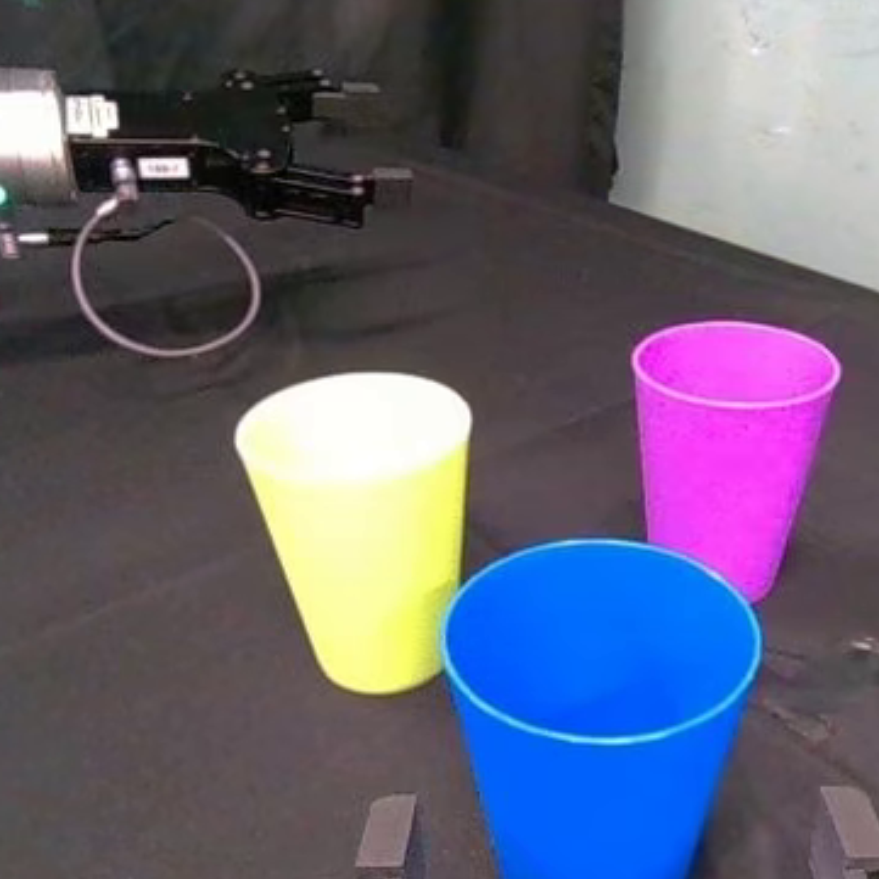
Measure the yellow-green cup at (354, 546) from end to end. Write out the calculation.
True size ≈ 9.5 cm
Edge pixels: (354, 373), (354, 690)
Size in the image = 690 − 373 = 317 px
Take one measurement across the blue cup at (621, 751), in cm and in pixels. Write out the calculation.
True size ≈ 5.5 cm
Edge pixels: (453, 694), (716, 783)
Size in the image = √((716 − 453)² + (783 − 694)²) = 278 px
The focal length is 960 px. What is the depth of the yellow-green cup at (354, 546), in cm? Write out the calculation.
Depth = focal length × true size ÷ size in the image = 960 × 9.5 ÷ 317 = 28.8 cm
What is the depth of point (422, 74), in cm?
90.0
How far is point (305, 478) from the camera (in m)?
0.236
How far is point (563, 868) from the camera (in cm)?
19.8
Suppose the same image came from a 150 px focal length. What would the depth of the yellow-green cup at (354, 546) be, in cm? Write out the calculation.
Depth = focal length × true size ÷ size in the image = 150 × 9.5 ÷ 317 = 4.5 cm
